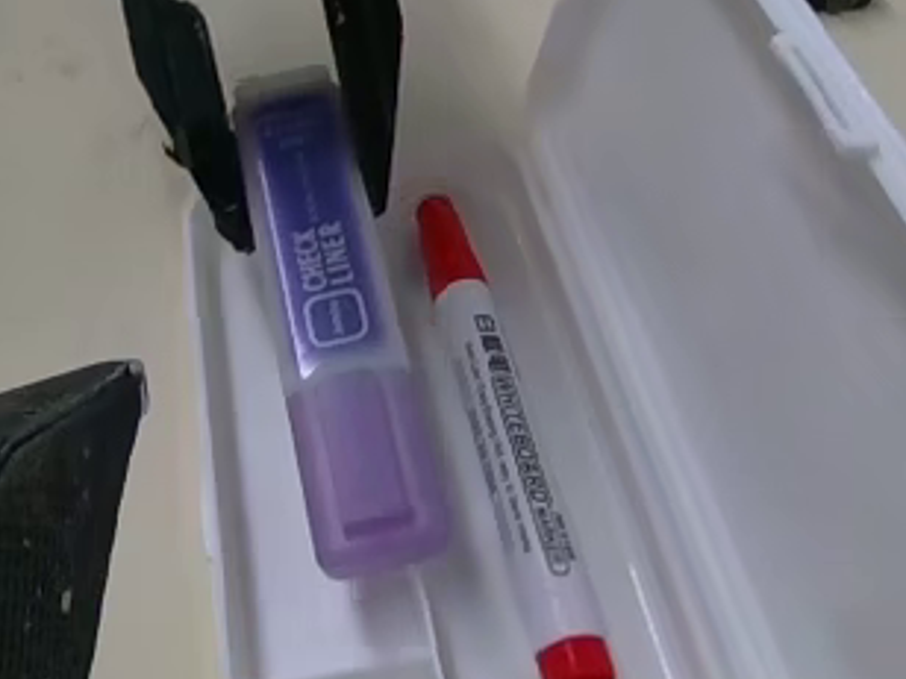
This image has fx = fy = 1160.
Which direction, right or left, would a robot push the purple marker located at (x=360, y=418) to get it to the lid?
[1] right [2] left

1

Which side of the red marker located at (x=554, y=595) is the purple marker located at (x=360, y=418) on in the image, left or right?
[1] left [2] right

1

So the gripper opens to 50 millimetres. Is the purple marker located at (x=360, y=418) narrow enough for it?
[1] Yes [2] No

1

